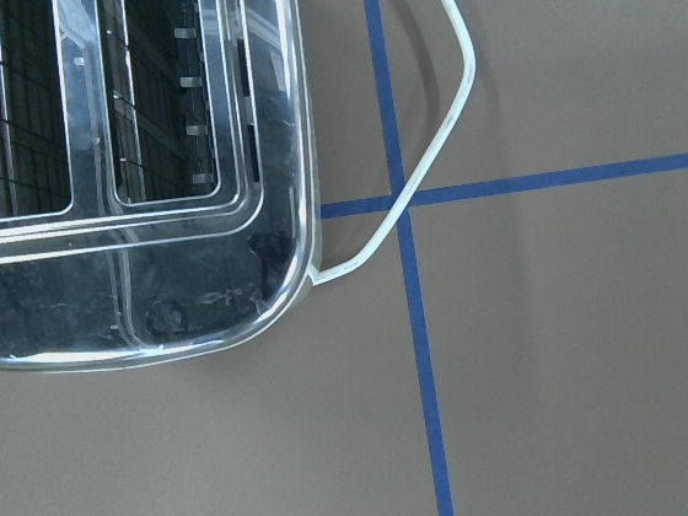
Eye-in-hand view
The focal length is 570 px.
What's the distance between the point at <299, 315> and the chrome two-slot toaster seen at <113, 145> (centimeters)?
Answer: approx. 21 cm
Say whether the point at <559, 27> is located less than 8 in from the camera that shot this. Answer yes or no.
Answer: no
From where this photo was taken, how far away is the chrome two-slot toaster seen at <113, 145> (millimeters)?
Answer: approx. 206 mm
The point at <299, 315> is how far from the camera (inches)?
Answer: approx. 15 in
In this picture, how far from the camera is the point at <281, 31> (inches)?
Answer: approx. 8 in
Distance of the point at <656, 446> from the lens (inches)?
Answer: approx. 15 in
